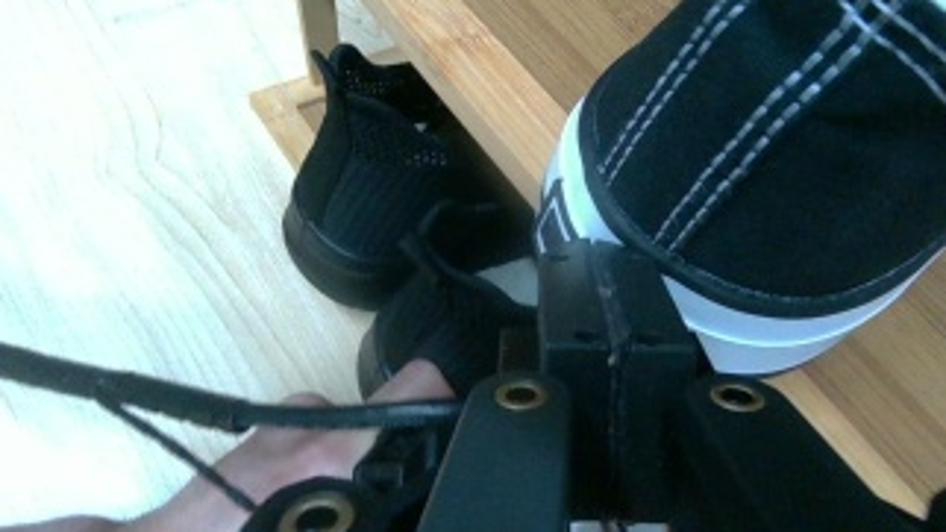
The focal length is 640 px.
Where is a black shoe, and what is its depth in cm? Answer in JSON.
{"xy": [448, 313], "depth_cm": 21.6}
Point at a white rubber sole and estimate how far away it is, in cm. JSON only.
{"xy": [756, 345], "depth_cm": 12.4}
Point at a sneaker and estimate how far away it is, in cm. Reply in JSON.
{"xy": [821, 207], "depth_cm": 10.5}
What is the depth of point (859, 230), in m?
0.106
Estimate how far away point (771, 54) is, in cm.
9.6
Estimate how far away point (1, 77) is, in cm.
36.4
